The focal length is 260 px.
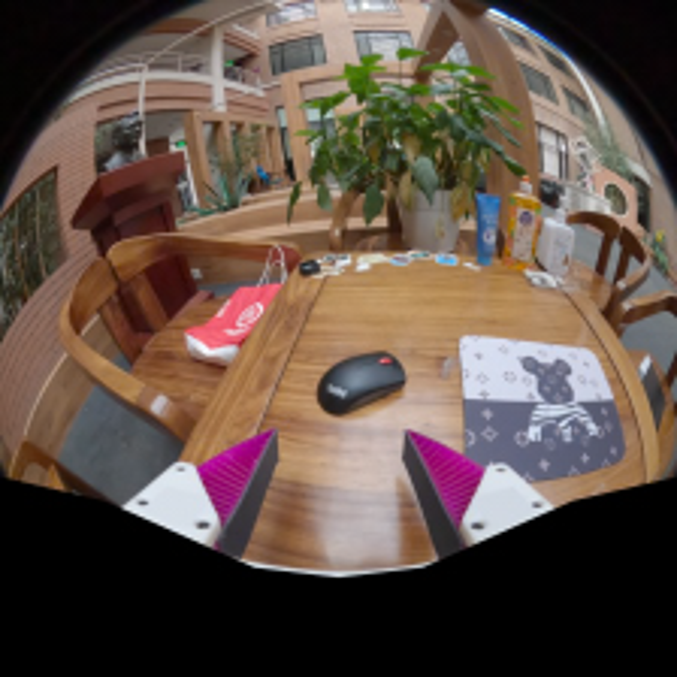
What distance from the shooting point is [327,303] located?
44.1cm

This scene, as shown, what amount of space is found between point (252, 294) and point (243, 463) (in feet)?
2.280

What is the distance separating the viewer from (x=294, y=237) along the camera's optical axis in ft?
5.174

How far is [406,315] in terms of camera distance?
0.389 metres

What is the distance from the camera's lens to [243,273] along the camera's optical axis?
187.7cm

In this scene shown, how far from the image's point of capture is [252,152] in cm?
486.2

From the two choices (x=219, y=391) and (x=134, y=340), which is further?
(x=134, y=340)

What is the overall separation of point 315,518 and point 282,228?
180.5 centimetres

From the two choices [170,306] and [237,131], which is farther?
[237,131]

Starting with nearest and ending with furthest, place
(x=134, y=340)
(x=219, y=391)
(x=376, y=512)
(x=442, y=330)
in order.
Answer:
(x=376, y=512)
(x=219, y=391)
(x=442, y=330)
(x=134, y=340)

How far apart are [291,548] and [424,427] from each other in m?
0.168

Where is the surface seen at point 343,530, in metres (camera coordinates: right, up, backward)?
(0.003, -0.154, -0.169)

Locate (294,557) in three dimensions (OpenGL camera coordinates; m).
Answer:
(-0.035, -0.174, -0.151)

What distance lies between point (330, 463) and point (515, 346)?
28.5 cm

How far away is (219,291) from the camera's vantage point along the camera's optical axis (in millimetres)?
1853

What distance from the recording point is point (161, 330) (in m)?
0.790

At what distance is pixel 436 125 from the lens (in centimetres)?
65.3

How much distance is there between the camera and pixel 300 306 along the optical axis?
0.438 m

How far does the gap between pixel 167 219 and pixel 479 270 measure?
161.7 cm

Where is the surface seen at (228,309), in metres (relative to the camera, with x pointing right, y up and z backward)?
(-0.332, 0.084, -0.743)

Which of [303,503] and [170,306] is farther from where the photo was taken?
[170,306]

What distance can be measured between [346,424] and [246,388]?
13.2cm

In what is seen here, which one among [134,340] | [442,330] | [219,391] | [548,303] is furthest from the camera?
[134,340]
